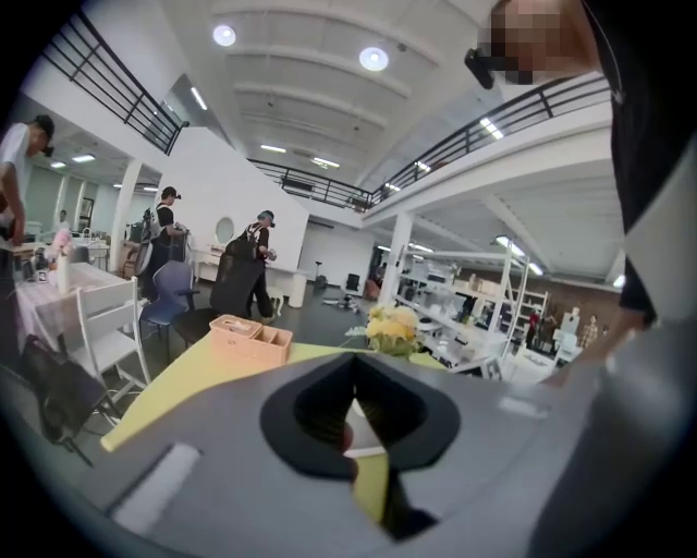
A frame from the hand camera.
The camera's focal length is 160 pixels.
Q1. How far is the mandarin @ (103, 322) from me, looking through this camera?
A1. This image doesn't seem to have a mandarin in it.

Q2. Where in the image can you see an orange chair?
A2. I can't see the orange chair here.

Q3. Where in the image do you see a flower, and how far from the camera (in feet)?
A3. (392, 326), 1.3 ft

